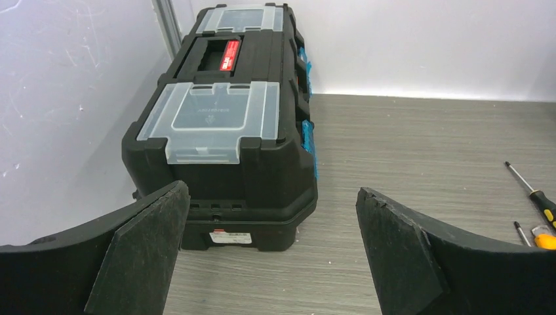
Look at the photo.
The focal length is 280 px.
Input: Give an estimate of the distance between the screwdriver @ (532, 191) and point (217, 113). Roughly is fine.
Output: 50 cm
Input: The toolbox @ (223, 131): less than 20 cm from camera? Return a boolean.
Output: false
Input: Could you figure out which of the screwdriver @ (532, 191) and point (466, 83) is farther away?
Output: point (466, 83)
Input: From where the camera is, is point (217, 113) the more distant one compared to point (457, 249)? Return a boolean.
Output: true
